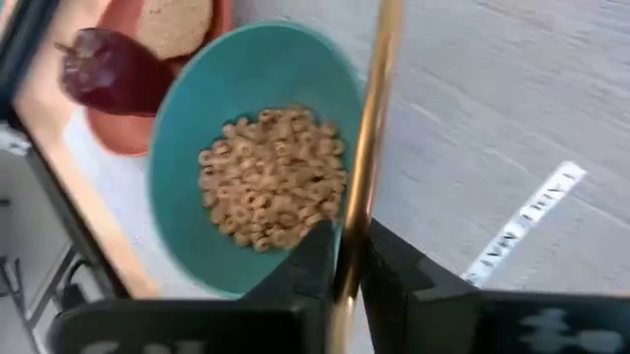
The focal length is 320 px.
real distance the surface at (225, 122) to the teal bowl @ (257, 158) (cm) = 4
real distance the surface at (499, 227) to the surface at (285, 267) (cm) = 15
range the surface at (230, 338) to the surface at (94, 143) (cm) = 43
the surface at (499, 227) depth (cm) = 18
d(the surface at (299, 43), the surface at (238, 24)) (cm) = 13
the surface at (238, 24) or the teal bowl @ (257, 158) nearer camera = teal bowl @ (257, 158)
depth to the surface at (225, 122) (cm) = 22
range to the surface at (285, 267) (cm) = 7
